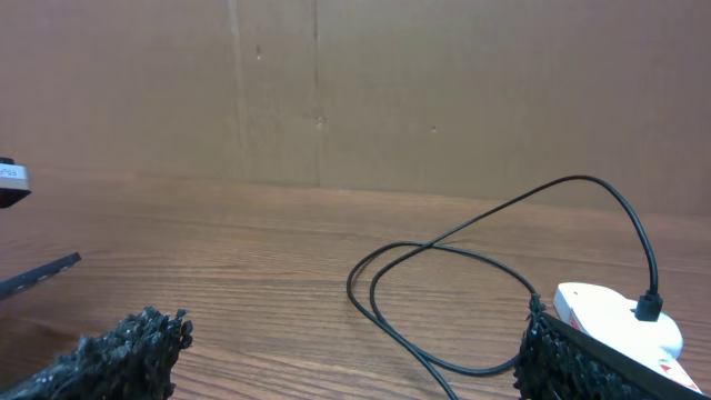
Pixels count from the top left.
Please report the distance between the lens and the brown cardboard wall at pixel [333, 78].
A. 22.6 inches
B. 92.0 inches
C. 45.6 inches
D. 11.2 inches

A

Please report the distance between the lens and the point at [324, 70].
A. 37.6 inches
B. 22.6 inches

B

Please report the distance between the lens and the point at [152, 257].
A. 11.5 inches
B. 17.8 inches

B

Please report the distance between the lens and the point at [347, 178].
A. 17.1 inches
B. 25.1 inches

B

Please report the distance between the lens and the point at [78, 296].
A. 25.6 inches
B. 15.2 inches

B

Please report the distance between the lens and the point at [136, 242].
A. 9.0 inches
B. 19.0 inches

B

